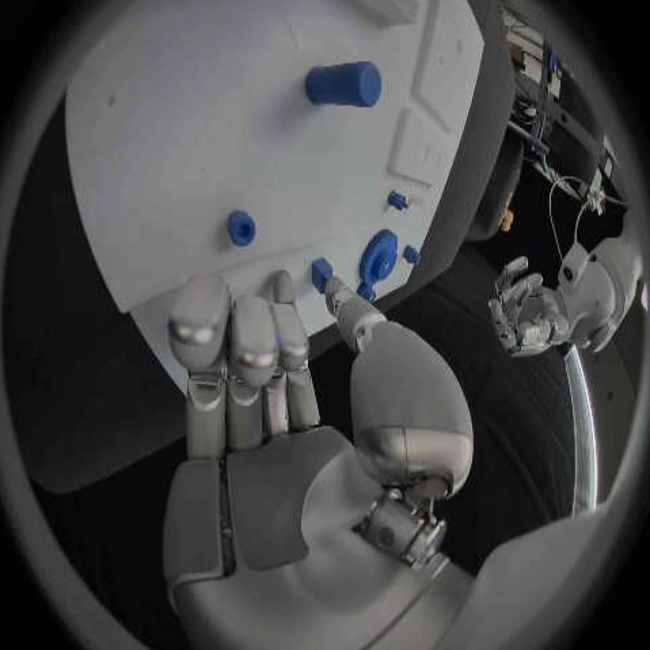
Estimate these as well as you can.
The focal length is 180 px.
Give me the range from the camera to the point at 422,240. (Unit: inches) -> Somewhere near 11 in.
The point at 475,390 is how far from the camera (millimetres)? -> I'd say 732 mm.
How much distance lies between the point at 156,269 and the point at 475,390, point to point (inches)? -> Just about 44 in.
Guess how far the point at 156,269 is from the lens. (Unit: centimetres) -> The camera is 7 cm from the point at 156,269.
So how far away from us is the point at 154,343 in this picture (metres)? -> The point at 154,343 sits about 0.10 m away.
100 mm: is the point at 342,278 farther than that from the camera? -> yep
